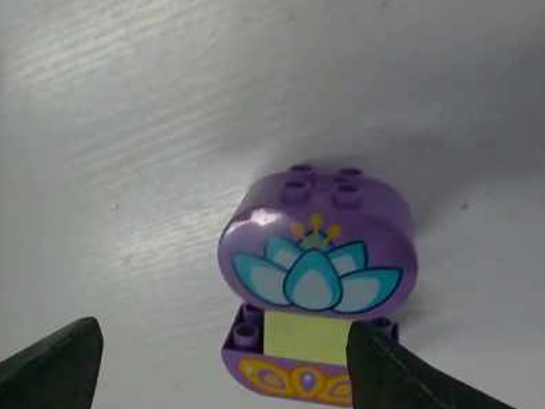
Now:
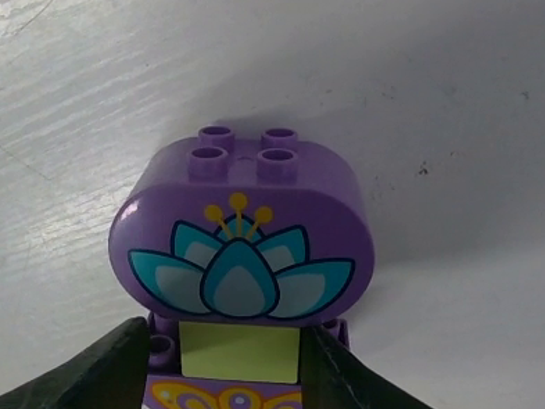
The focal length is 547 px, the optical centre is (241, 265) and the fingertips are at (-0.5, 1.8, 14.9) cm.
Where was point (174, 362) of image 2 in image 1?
[258, 343]
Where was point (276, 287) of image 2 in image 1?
[341, 287]
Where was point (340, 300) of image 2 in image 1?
[390, 300]
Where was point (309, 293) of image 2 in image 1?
[366, 293]
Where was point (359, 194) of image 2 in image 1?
[410, 221]
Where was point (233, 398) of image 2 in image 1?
[303, 375]
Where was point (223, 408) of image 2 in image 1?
[294, 383]
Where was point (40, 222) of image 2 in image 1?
[161, 231]
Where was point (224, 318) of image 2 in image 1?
[299, 310]
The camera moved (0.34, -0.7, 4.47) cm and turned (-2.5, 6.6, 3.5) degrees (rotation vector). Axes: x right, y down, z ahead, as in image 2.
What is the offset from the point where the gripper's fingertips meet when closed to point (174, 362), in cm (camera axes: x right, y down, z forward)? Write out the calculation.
In image 1: (258, 343)
Lens distortion: small
Corrected for the turn = (258, 343) rotated by (2.5, -6.6, -3.5) degrees = (199, 320)
Disparity in y = 320 - 362 = -42 px
Pixels from centre = 320 - 265 = 55 px
Depth = (focal length × move down - pixels from centre × move ahead) / disparity = (547 × (-0.7) - 55 × 4.47) / (-42) = (-382.9 - 245.85) / (-42) = -628.75 / (-42) = 15.0 cm
Right of the camera = (x - centre x) × depth / focal length = (174 - 241) × 15.0 / 547 = -1.8 cm
Down from the camera = (y - centre y) × depth / focal length = (362 - 265) × 15.0 / 547 = 2.7 cm
Offset = (right, down, depth) - fingertips = (-1.8, 2.7, 15.0) - (-0.5, 1.8, 14.9) = (-1.3, 0.9, 0.1) cm
Between the fingers? yes
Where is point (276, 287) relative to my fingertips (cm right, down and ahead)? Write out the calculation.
In image 1: (341, 287)
Lens distortion: small
Corrected for the turn = (341, 287) rotated by (2.5, -6.6, -3.5) degrees = (277, 259)
Disparity in y = 259 - 287 = -28 px
Pixels from centre = 259 - 265 = -6 px
Depth = (focal length × move down - pixels from centre × move ahead) / disparity = (547 × (-0.7) - (-6) × 4.47) / (-28) = (-382.9 - (-26.82)) / (-28) = -356.08 / (-28) = 12.7 cm
Right of the camera = (x - centre x) × depth / focal length = (276 - 241) × 12.7 / 547 = 0.8 cm
Down from the camera = (y - centre y) × depth / focal length = (287 - 265) × 12.7 / 547 = 0.5 cm
Offset = (right, down, depth) - fingertips = (0.8, 0.5, 12.7) - (-0.5, 1.8, 14.9) = (1.3, -1.3, -2.2) cm
Between the fingers? no
